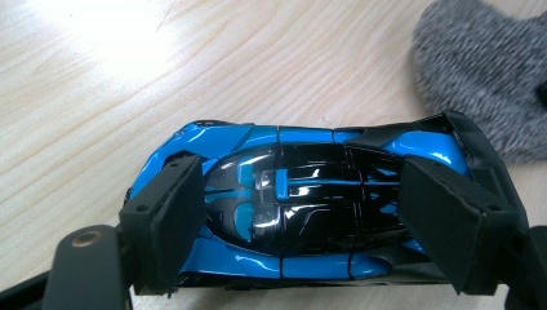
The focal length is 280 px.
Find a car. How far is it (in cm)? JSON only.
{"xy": [302, 227], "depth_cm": 9.6}
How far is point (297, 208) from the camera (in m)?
0.097
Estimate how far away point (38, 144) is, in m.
0.138
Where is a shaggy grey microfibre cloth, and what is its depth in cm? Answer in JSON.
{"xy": [479, 51], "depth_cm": 14.2}
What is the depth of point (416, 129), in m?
0.113
